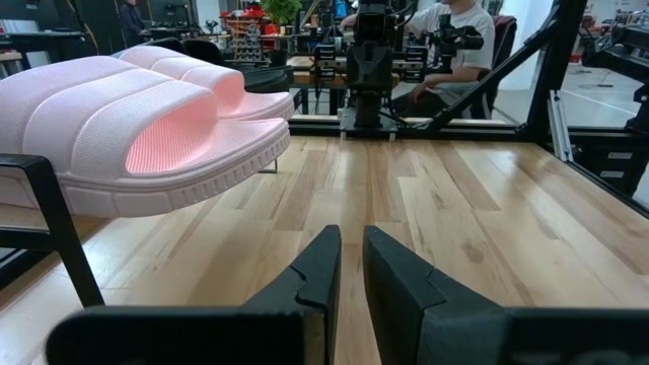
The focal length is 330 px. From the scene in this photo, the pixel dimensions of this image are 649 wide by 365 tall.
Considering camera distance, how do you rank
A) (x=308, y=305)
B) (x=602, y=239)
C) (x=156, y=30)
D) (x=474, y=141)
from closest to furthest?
(x=308, y=305)
(x=602, y=239)
(x=474, y=141)
(x=156, y=30)

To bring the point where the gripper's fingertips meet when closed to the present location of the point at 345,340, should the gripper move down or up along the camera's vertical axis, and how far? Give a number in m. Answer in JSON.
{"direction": "down", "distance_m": 0.112}

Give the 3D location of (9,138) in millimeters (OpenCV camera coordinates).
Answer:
(-141, -21, 145)

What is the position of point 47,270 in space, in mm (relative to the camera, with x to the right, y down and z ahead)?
(-298, 90, 346)

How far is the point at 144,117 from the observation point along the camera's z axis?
0.16 metres

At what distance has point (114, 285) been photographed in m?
0.33

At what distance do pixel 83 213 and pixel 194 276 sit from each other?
20.6 centimetres

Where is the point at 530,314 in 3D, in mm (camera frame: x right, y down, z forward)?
(22, 14, 36)

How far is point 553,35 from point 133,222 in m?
0.80

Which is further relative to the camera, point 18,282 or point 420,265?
point 18,282

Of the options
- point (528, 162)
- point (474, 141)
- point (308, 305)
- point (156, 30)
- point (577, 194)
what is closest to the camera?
point (308, 305)

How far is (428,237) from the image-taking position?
1.327 feet

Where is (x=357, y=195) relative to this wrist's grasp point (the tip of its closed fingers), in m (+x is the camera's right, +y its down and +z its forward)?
(0.037, -0.004, 0.393)

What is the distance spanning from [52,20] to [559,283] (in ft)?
16.47

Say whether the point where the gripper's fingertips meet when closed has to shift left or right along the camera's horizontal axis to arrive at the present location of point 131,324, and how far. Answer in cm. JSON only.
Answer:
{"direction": "left", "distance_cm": 3.0}

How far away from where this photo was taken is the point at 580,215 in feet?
1.48

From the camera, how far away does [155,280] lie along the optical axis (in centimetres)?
33.7

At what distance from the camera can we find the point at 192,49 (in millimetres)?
422

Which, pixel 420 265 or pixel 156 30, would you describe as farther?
pixel 156 30

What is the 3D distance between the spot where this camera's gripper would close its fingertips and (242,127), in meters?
0.13

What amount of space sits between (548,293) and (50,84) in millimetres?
422

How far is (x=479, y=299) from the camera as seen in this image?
6.1 centimetres

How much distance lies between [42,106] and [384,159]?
541 millimetres

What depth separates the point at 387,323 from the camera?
0.08m

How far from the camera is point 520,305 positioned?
0.31 metres

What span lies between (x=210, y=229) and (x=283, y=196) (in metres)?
0.12

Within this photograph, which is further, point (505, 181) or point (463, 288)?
point (505, 181)
